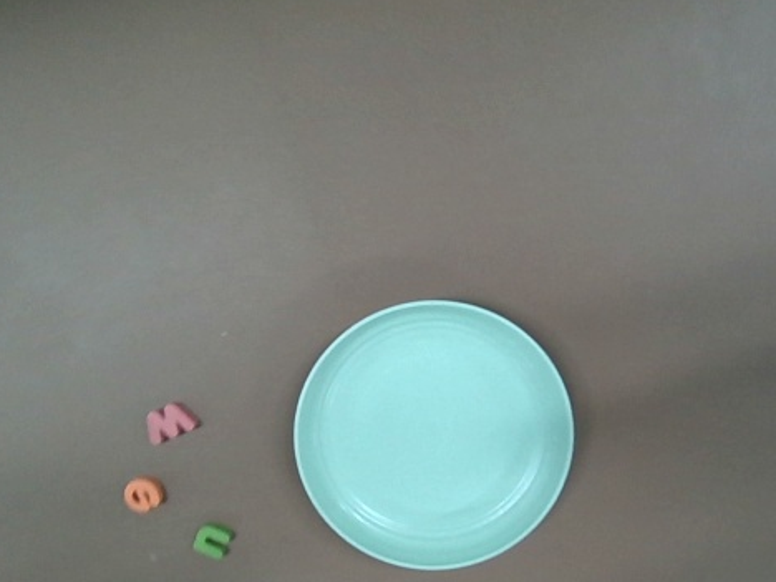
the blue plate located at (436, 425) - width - 20 centimeters
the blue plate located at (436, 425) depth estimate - 48 centimeters
